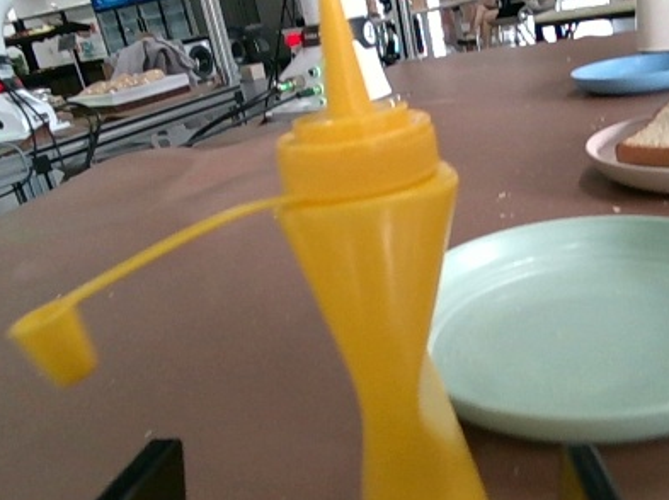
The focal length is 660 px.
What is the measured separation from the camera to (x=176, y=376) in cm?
37.7

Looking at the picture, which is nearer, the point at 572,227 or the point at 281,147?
the point at 281,147

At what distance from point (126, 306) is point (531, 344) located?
0.988ft

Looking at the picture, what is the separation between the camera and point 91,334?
1.508 ft

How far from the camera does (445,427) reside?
0.545 feet

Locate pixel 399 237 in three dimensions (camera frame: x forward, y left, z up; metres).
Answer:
(0.141, -0.014, 0.003)

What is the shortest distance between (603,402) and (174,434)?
0.196 metres

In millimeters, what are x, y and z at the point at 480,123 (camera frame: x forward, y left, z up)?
(839, -191, 166)

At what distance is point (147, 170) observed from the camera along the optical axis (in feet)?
3.123

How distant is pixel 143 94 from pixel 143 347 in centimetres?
165.3

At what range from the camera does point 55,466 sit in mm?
322

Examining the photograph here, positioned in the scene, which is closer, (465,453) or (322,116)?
(322,116)

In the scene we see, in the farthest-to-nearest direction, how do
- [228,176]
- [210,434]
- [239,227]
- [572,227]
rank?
[228,176] → [239,227] → [572,227] → [210,434]

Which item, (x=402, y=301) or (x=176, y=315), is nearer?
(x=402, y=301)

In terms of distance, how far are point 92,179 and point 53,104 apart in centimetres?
92.8

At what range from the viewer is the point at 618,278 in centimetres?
35.2

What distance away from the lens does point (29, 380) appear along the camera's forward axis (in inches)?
16.28

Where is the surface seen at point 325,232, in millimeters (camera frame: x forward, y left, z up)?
(142, 1, 4)

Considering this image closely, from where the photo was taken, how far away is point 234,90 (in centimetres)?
207.7

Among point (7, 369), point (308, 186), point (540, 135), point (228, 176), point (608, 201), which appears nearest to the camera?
point (308, 186)

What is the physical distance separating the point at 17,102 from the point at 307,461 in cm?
157.2

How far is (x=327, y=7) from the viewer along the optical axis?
140mm

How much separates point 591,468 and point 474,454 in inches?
5.24
